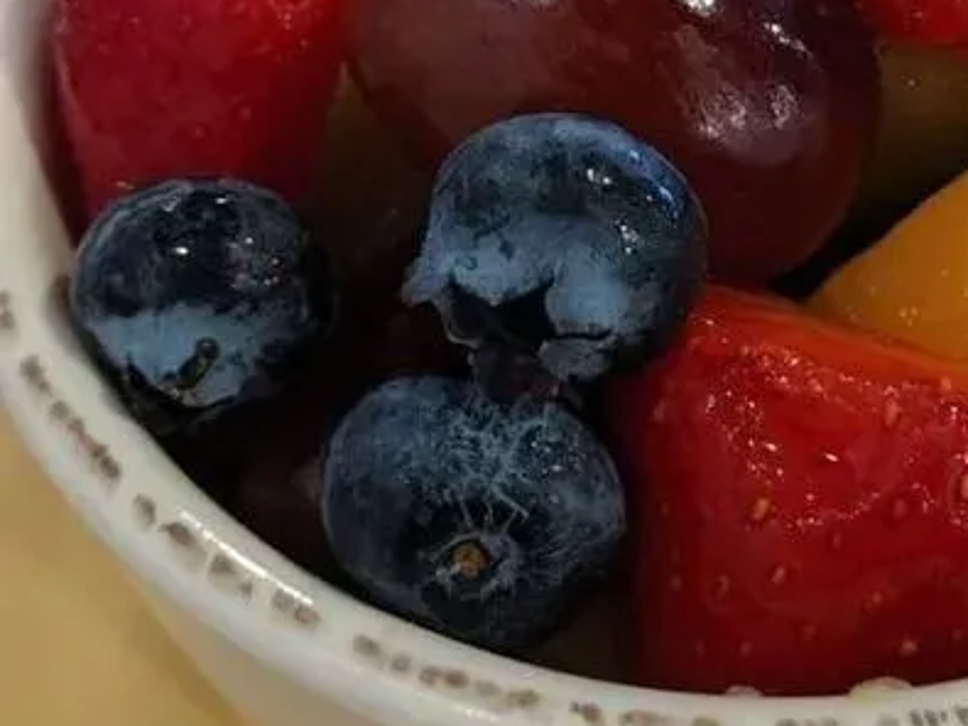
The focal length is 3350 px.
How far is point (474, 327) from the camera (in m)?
0.16
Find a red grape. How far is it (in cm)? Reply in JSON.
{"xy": [621, 33], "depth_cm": 17.1}
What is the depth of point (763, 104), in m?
0.17
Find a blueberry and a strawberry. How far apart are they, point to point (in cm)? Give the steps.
Blueberry: at (471, 508), depth ~ 16.1 cm
Strawberry: at (854, 504), depth ~ 16.4 cm
Gap across the image ~ 1.8 cm
Depth gap = 16.4 - 16.1 = 0.3 cm
Distance = sqrt(gap across the image**2 + depth gap**2) = sqrt(1.8**2 + 0.3**2) = 1.8 cm
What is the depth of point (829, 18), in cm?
17.5
